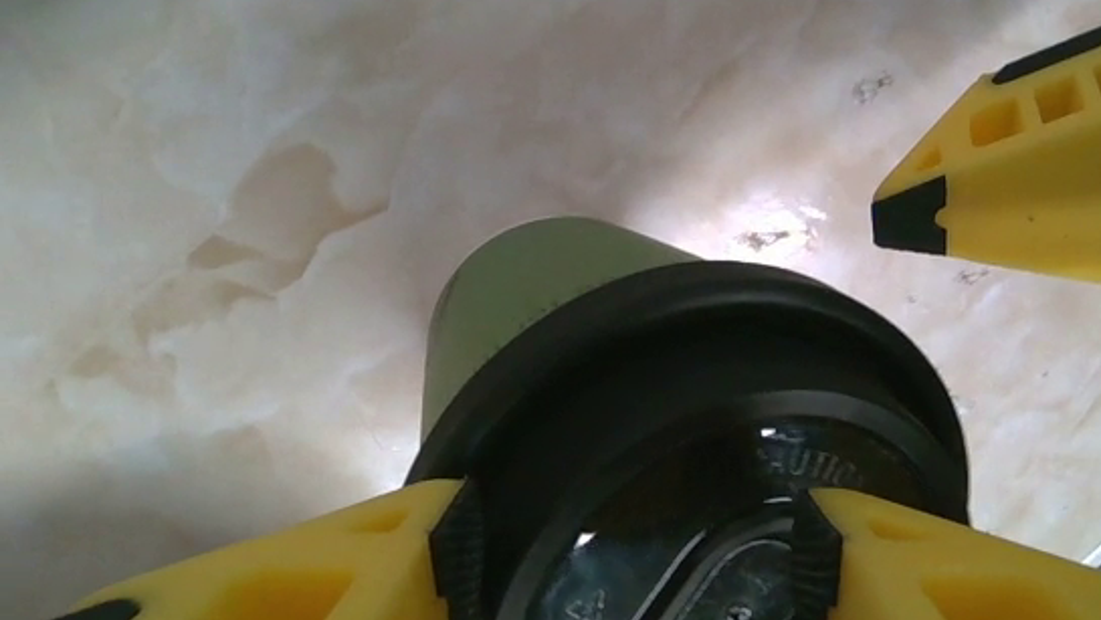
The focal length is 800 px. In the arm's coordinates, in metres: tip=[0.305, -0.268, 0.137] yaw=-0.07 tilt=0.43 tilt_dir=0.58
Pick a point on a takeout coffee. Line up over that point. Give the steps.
Takeout coffee: pixel (687, 350)
Going straight down, the gripper lands at: (639, 524)
Offset right in the image ≈ 0.009 m
Offset up in the image ≈ 0.019 m
Image right, in the arm's axes = (cos(yaw), sin(yaw)) = (cos(-0.07), sin(-0.07)) = (0.998, -0.070)
Image up, in the arm's axes = (-sin(yaw), cos(yaw)) = (0.070, 0.998)
Move = offset right * image right + offset up * image up = 0.009 * (0.998, -0.070) + 0.019 * (0.070, 0.998) = (0.010, 0.018) m
Target = tip + move = (0.305, -0.268) + (0.010, 0.018) = (0.315, -0.250) m
Length of the move = sqrt(0.010^2 + 0.018^2) = 0.021 m
Lined up already (within 0.02 m)? 0.021 >= 0.02, so no
